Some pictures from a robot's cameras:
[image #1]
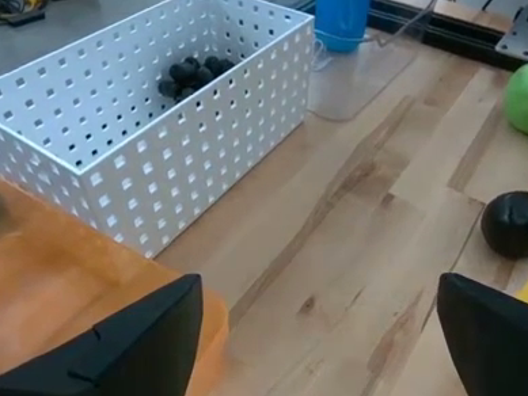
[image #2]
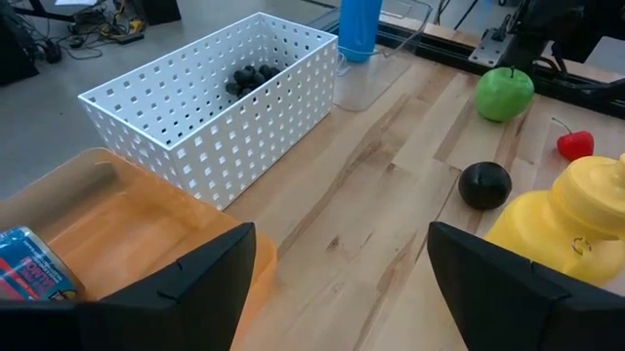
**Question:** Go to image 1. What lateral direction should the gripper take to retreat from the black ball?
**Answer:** left

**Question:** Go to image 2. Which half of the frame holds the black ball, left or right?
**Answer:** right

